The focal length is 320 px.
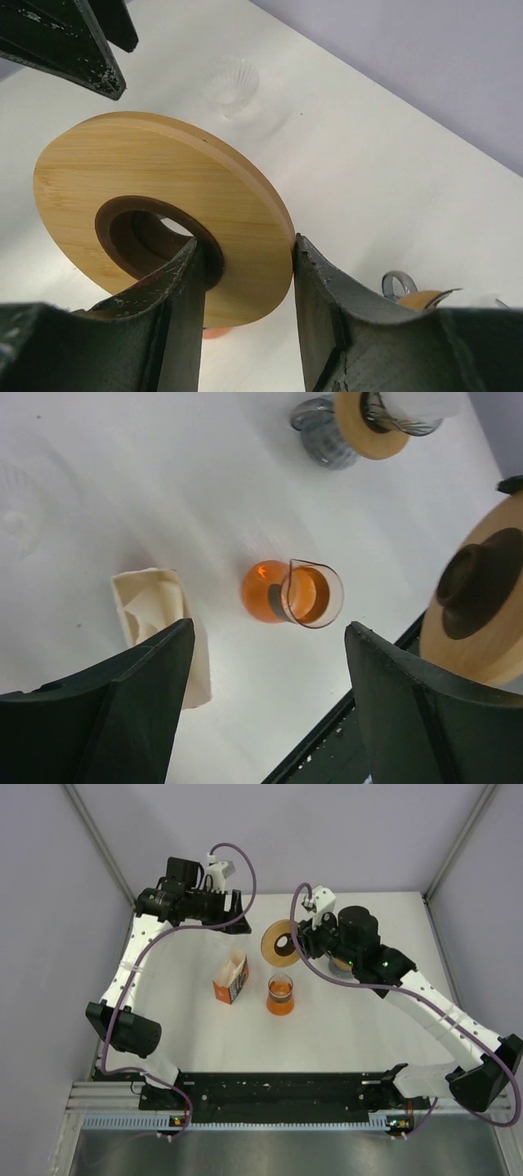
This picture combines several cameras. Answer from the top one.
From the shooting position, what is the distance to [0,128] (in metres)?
0.526

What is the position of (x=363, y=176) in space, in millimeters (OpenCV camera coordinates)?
(164, -35, 515)

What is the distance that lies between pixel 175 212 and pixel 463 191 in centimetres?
52.9

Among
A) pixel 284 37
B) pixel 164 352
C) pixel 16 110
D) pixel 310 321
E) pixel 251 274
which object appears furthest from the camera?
pixel 284 37

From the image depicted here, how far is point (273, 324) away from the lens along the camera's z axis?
42.4 cm

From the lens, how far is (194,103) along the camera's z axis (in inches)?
22.00

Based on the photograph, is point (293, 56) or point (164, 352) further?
point (293, 56)

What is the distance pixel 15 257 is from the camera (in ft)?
1.461

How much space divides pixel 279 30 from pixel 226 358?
0.592 m

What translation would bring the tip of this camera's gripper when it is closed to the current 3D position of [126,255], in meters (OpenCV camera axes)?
(-0.062, 0.008, 0.008)

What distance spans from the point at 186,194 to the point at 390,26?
1.759 ft

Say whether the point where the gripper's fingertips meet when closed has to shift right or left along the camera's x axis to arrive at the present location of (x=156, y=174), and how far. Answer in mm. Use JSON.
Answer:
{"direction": "left", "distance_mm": 34}

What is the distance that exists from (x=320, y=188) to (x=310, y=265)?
0.409 metres

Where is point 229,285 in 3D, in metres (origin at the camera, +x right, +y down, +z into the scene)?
(-0.015, 0.039, 0.146)

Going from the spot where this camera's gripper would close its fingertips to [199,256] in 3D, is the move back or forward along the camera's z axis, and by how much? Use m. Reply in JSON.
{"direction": "back", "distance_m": 0.037}

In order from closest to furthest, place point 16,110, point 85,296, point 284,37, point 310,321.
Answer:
1. point 310,321
2. point 85,296
3. point 16,110
4. point 284,37

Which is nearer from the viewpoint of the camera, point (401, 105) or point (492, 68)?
point (492, 68)

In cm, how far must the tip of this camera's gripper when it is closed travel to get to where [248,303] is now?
3.0

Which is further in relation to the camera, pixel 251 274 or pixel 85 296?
pixel 85 296

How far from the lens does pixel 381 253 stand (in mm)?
467

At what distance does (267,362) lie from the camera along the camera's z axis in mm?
406

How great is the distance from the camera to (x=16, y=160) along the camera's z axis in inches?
19.86

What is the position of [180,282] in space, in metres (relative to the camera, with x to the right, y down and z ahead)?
(-0.023, 0.024, 0.090)

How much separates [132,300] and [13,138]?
594 mm

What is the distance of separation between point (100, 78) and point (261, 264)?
130 millimetres

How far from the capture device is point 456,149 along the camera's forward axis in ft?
1.780

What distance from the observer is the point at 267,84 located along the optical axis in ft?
1.908
